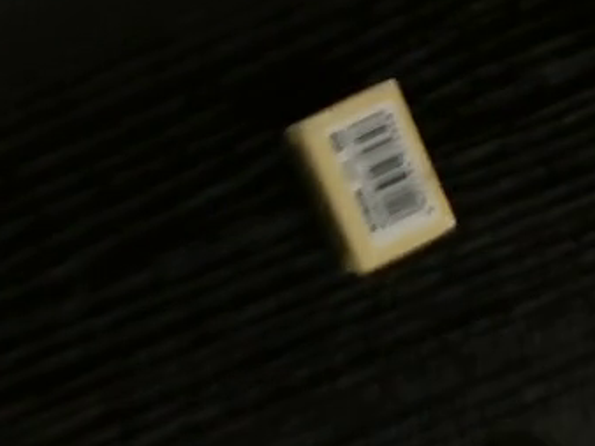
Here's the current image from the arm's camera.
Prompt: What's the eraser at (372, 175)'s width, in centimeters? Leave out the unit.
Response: 2.3

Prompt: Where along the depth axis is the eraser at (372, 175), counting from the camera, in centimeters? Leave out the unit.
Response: 20.5

